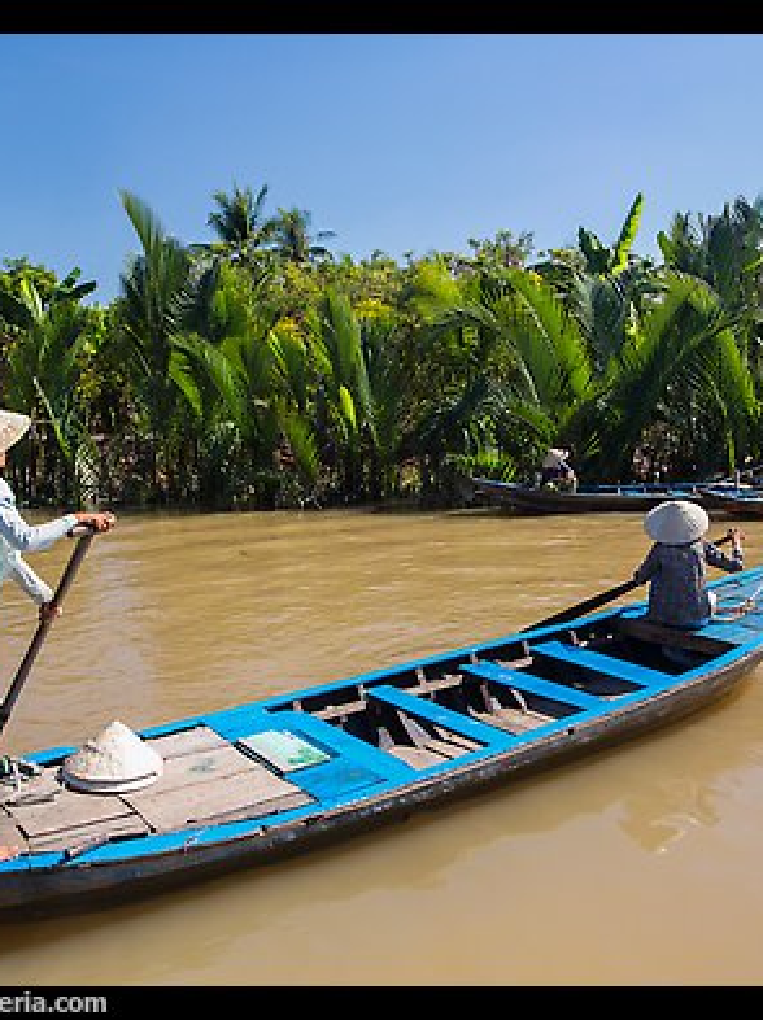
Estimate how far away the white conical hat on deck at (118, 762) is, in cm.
371.4
